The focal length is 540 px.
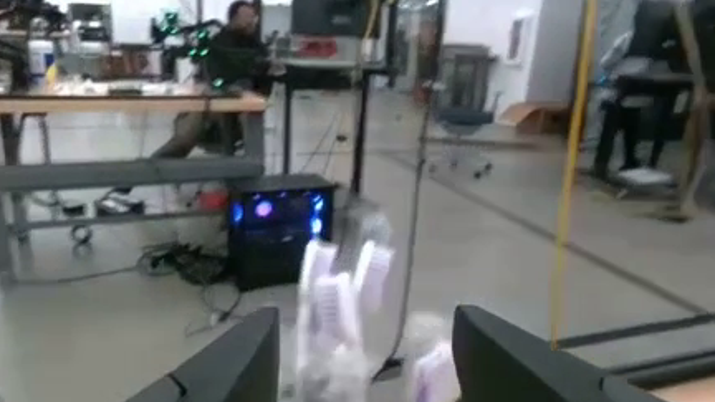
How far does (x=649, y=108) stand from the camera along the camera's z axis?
14.425ft

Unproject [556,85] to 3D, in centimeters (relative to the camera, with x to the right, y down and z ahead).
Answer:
(201.6, -117.4, 570.5)

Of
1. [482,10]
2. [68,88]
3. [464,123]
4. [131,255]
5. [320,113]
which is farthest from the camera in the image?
[482,10]

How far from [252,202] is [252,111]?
51.5 centimetres

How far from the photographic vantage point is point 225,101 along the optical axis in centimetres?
238.9

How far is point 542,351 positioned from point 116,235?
317.2cm

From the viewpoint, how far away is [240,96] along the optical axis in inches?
98.54

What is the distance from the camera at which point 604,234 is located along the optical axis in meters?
3.513

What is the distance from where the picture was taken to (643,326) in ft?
7.891

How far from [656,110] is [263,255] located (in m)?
3.491

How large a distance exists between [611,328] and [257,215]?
1618 mm

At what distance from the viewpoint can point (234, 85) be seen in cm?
267.6

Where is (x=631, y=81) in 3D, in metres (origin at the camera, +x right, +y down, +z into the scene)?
(2.044, -0.889, 4.238)

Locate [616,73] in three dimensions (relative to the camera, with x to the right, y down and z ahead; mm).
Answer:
(1935, -952, 4239)

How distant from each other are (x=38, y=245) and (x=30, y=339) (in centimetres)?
97.0

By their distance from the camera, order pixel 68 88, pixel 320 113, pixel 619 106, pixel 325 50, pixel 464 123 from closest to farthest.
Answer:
pixel 68 88
pixel 325 50
pixel 320 113
pixel 619 106
pixel 464 123

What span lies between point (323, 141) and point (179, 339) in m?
2.109

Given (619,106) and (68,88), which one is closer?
(68,88)

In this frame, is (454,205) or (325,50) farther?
(454,205)

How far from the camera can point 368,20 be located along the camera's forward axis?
3035mm

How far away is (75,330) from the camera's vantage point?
1991 millimetres

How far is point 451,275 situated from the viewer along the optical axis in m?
2.760

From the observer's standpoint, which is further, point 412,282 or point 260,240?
point 412,282
